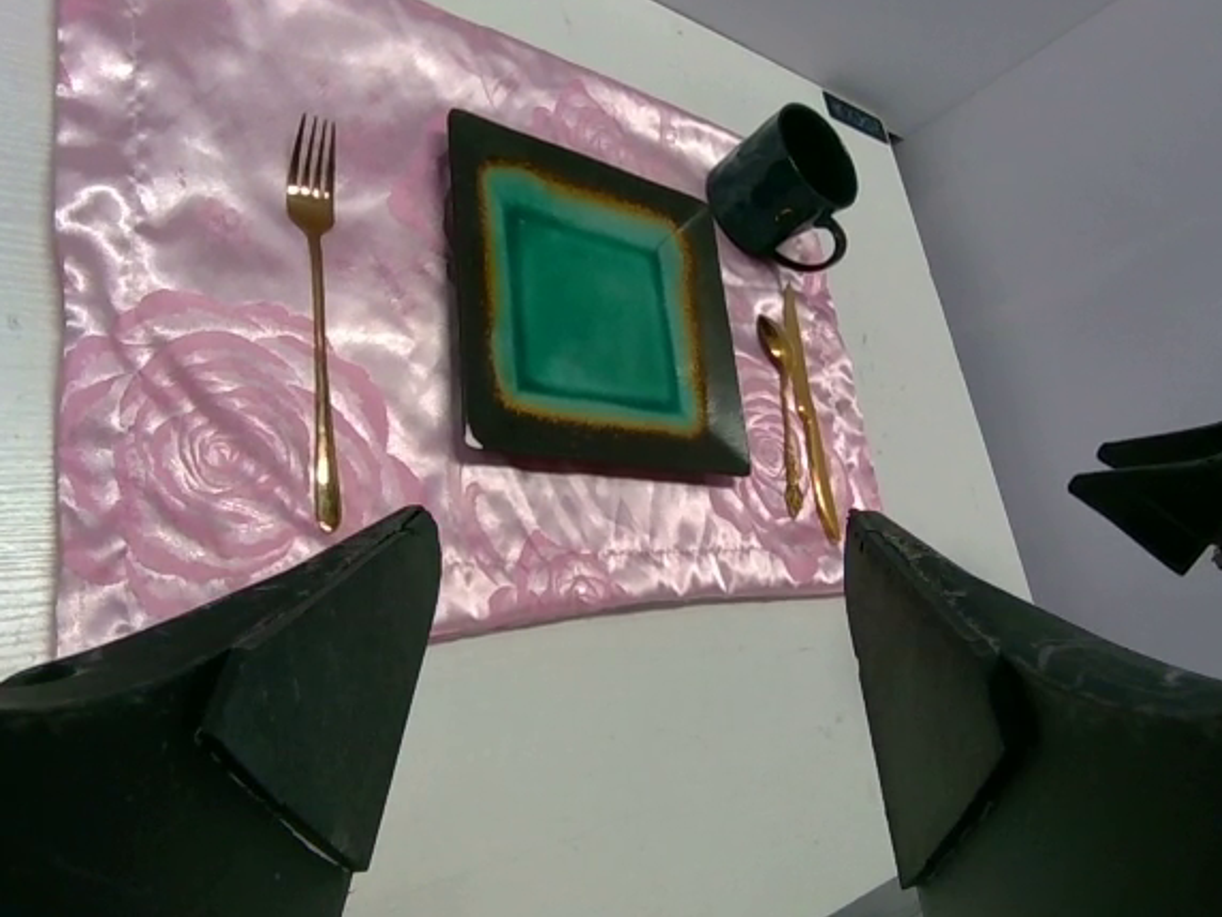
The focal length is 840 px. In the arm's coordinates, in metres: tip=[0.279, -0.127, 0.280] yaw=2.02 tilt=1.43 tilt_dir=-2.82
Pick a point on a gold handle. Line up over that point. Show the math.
Gold handle: pixel (325, 447)
Where the gripper would land: (208, 718)
Error right in the picture ≈ 0.019 m
Error up in the picture ≈ 0.123 m
Picture right, in the arm's axes = (cos(yaw), sin(yaw)) = (cos(2.02), sin(2.02)) = (-0.434, 0.901)
Picture up, in the arm's axes = (-sin(yaw), cos(yaw)) = (-0.901, -0.434)
Move = error right × picture right + error up × picture up = 0.019 × (-0.434, 0.901) + 0.123 × (-0.901, -0.434) = (-0.119, -0.036) m
Goal = tip + move = (0.279, -0.127) + (-0.119, -0.036) = (0.160, -0.163) m
Distance to move = √((-0.119)² + (-0.036)²) = 0.124 m
Lined up to begin with (within 0.02 m)? 0.124 ≥ 0.02, so no
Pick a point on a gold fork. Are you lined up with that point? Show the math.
Gold fork: pixel (310, 180)
Where the gripper would land: (208, 718)
Error right in the picture ≈ -0.019 m (measured parallel to the ground, though from here the point appears right of the landing spot)
Error up in the picture ≈ 0.261 m
Picture right, in the arm's axes = (cos(yaw), sin(yaw)) = (cos(2.02), sin(2.02)) = (-0.434, 0.901)
Picture up, in the arm's axes = (-sin(yaw), cos(yaw)) = (-0.901, -0.434)
Move = error right × picture right + error up × picture up = -0.019 × (-0.434, 0.901) + 0.261 × (-0.901, -0.434) = (-0.227, -0.130) m
Goal = tip + move = (0.279, -0.127) + (-0.227, -0.130) = (0.052, -0.257) m
Distance to move = √((-0.227)² + (-0.130)²) = 0.262 m
Lined up (within 0.02 m)? 0.262 ≥ 0.02, so no
